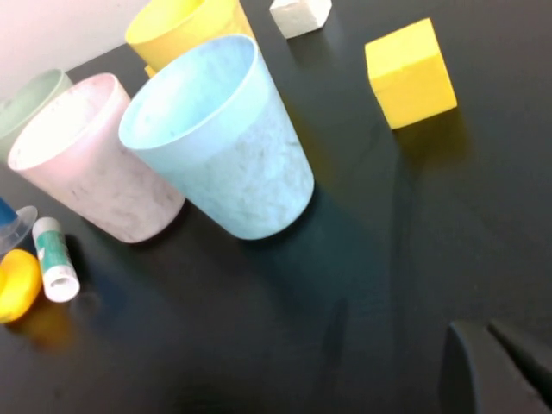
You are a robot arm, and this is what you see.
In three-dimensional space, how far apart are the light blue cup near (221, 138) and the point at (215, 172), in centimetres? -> 1.7cm.
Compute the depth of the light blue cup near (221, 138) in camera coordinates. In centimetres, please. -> 20.5cm.
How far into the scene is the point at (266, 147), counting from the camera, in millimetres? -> 220mm.
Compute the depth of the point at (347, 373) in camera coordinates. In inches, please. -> 7.5in.
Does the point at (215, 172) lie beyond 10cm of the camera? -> Yes.
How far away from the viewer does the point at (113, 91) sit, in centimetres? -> 26.3cm.
